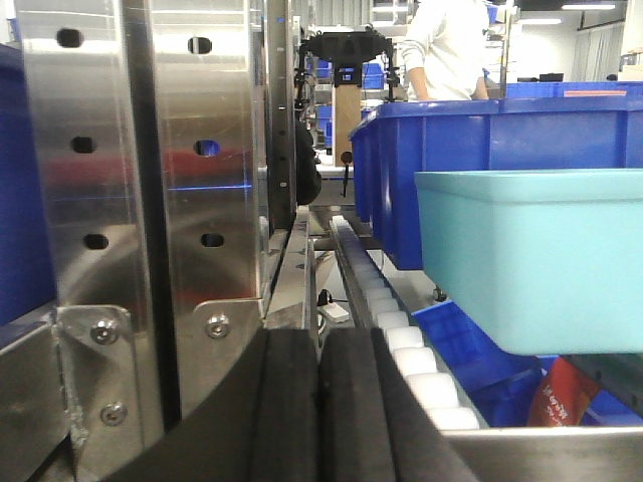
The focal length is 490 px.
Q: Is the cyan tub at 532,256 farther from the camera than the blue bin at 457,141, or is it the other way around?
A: Probably the blue bin.
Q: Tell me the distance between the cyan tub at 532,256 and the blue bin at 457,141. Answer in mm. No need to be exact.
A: I'd say 234 millimetres.
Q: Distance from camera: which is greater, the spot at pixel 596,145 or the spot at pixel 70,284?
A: The spot at pixel 596,145 is more distant.
